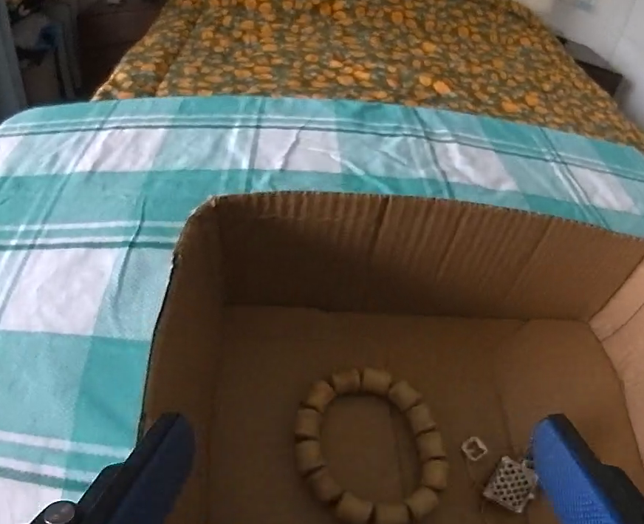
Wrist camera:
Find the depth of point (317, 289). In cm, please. Maybe 26.7cm.
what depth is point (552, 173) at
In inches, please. About 17.8in.
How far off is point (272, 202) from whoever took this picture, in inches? I'd estimate 8.6in.
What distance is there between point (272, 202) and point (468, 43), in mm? approx 1682mm
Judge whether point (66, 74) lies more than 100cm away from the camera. Yes.
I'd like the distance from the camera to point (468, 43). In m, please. Roughly 1.566m.
